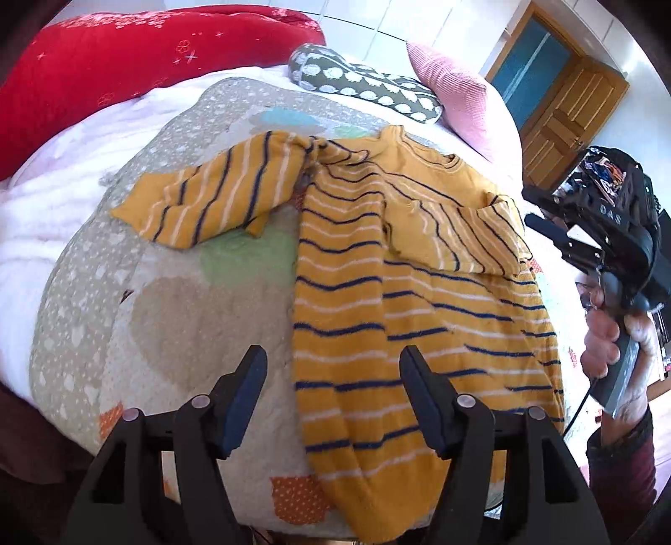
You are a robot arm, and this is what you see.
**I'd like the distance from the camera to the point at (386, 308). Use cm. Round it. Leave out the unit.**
22

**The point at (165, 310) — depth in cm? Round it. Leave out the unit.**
16

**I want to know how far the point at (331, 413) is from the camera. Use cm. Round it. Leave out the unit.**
15

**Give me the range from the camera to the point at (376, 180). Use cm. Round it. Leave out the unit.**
29

